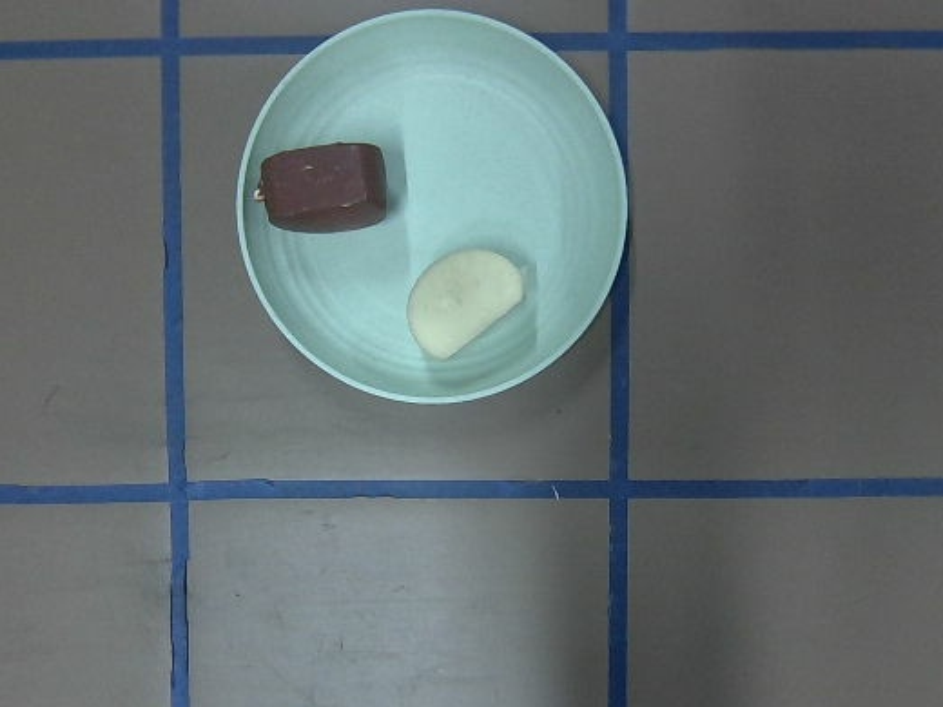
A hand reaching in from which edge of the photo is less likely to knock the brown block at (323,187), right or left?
Right
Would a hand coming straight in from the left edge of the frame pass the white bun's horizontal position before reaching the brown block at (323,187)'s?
No
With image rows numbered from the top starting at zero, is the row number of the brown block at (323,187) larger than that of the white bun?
No
